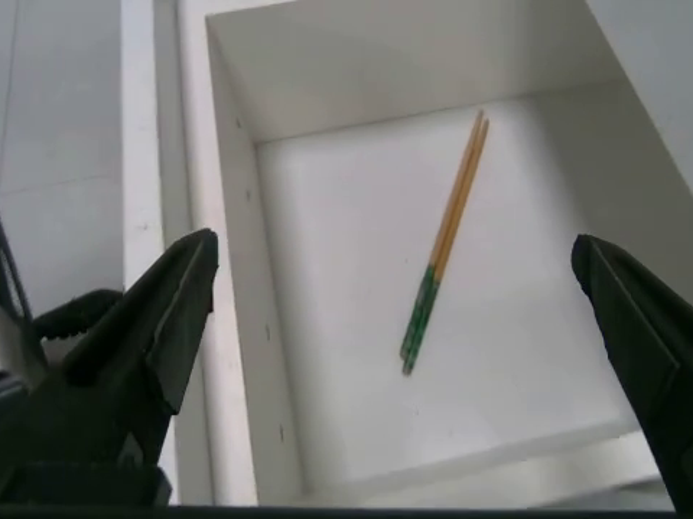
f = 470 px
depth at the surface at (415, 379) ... 34 centimetres
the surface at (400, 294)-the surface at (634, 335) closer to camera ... the surface at (634, 335)
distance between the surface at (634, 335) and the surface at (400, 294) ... 28 centimetres
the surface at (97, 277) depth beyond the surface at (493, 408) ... 47 centimetres
